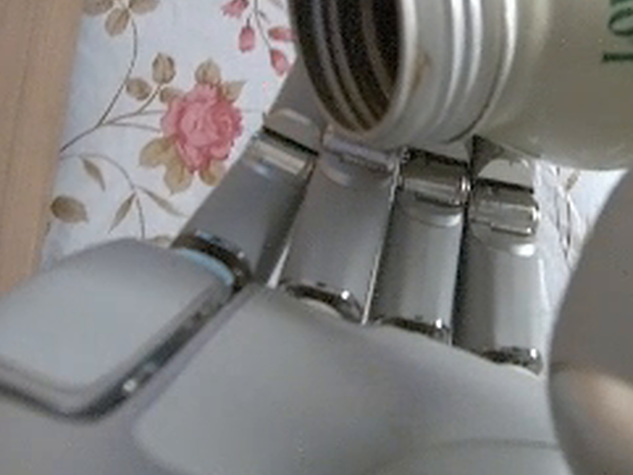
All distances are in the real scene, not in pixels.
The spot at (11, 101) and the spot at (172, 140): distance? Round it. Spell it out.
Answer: nine centimetres
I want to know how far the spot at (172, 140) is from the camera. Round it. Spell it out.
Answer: forty-two centimetres
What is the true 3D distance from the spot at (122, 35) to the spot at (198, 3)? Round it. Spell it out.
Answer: five centimetres
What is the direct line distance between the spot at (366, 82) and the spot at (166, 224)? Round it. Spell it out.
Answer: thirty-four centimetres
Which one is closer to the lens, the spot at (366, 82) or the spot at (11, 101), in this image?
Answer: the spot at (366, 82)
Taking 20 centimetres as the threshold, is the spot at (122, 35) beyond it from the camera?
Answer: yes
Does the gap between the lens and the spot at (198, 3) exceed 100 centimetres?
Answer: no
